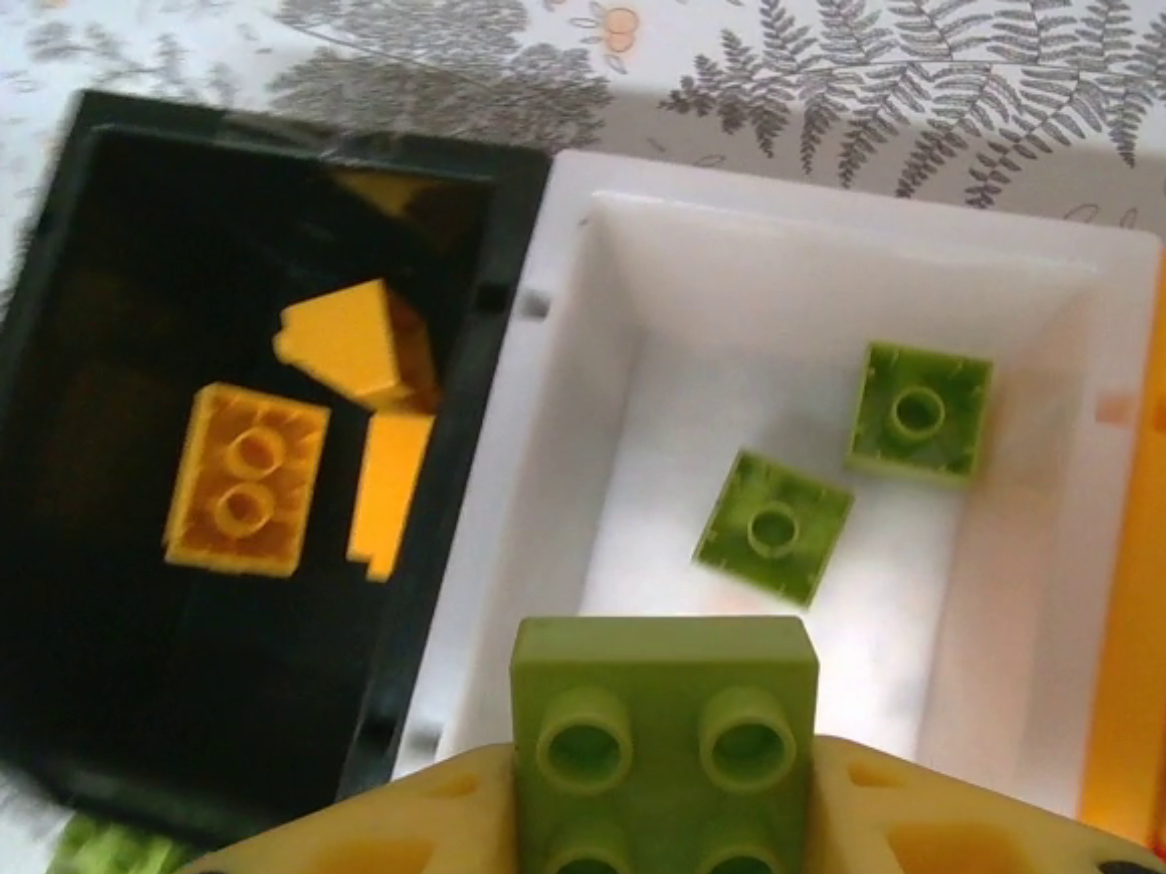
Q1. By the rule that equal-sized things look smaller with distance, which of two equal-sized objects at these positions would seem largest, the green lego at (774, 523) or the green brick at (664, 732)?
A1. the green brick

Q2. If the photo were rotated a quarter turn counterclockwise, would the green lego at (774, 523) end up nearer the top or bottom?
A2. top

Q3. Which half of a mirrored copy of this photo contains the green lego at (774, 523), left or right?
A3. left

